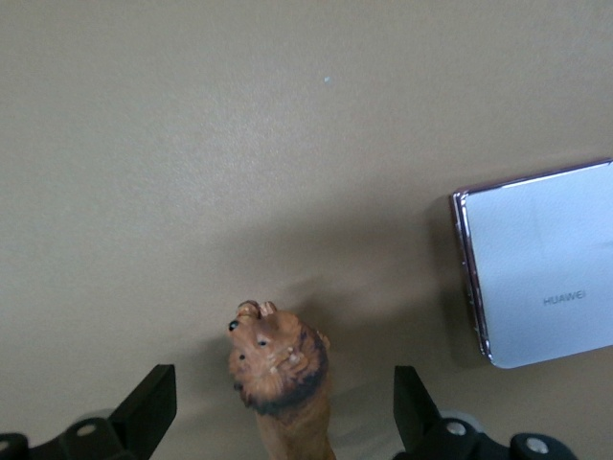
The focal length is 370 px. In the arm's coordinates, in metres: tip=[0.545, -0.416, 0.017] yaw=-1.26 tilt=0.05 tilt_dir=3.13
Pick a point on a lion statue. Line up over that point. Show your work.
Lion statue: pixel (280, 368)
Where the gripper would land: (286, 374)
Error right in the picture ≈ 0.001 m
Error up in the picture ≈ 0.022 m
Picture right, in the arm's axes = (cos(yaw), sin(yaw)) = (cos(-1.26), sin(-1.26)) = (0.306, -0.952)
Picture up, in the arm's axes = (-sin(yaw), cos(yaw)) = (0.952, 0.306)
Move = error right * picture right + error up * picture up = 0.001 * (0.306, -0.952) + 0.022 * (0.952, 0.306) = (0.021, 0.006) m
Target = tip + move = (0.545, -0.416) + (0.021, 0.006) = (0.566, -0.410) m
Length of the move = sqrt(0.021^2 + 0.006^2) = 0.022 m
Lined up already (within 0.02 m)? 0.022 >= 0.02, so no
